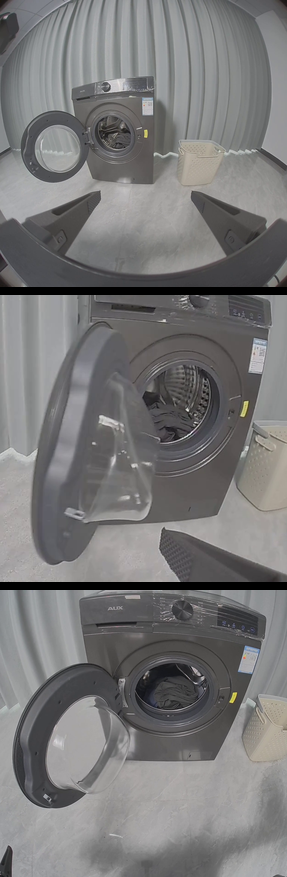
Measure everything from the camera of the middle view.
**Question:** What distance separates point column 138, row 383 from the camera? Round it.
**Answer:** 68 centimetres

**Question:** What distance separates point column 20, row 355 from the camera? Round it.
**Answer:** 95 centimetres

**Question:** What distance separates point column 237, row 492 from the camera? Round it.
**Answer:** 128 centimetres

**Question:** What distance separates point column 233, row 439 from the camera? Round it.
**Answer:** 89 centimetres

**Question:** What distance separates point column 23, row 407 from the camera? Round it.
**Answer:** 106 centimetres

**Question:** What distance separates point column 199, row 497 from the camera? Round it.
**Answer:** 96 centimetres

